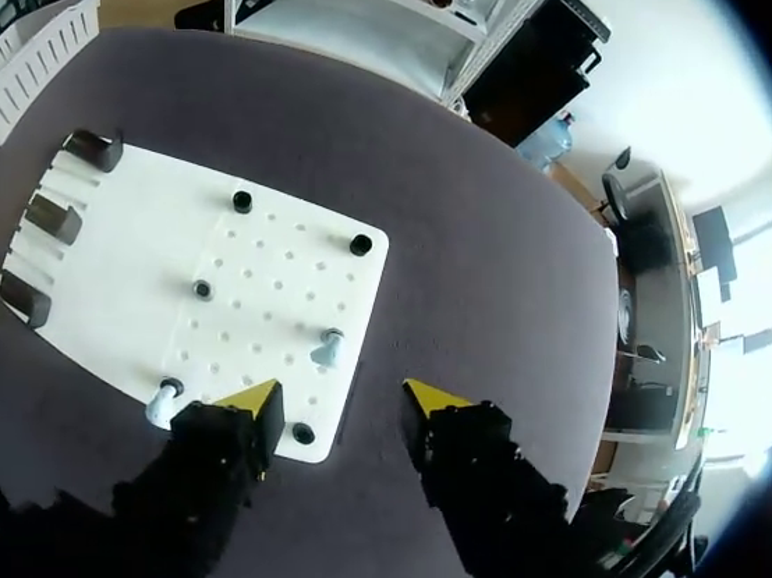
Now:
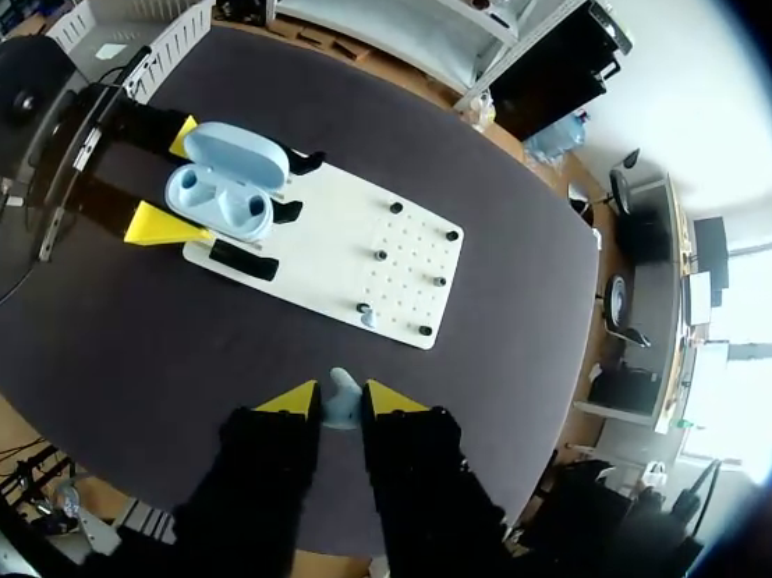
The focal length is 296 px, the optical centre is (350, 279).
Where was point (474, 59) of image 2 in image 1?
[445, 71]
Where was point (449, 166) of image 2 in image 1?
[364, 135]
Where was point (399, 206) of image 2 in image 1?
[246, 199]
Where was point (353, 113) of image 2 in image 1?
[212, 82]
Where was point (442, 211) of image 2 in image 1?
[344, 204]
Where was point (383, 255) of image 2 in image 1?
[205, 290]
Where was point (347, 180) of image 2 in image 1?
[165, 168]
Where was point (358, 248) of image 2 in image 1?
[171, 280]
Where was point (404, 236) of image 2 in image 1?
[259, 252]
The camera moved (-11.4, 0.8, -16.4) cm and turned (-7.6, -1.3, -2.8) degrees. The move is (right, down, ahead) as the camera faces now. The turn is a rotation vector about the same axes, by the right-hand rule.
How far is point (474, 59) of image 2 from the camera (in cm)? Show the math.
Same point in image 1: (445, 71)
Lens distortion: too large to triangulate
Depth ≈ 124.1 cm
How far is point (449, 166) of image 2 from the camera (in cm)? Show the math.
Same point in image 1: (364, 135)
Lens distortion: too large to triangulate
Depth ≈ 37.2 cm
